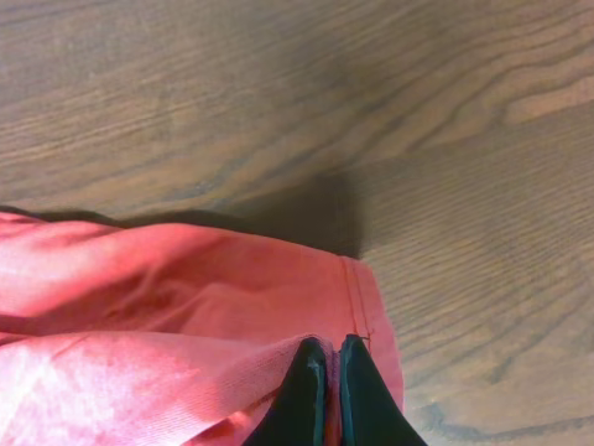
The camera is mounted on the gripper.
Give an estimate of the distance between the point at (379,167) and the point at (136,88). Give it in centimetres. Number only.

20.2

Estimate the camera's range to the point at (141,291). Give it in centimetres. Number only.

30.3

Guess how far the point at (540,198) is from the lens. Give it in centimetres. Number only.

28.9

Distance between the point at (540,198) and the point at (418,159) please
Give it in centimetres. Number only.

9.6

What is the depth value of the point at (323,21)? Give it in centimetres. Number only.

32.3

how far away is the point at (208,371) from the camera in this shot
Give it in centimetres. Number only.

28.6

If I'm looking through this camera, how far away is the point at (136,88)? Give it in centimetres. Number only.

32.7

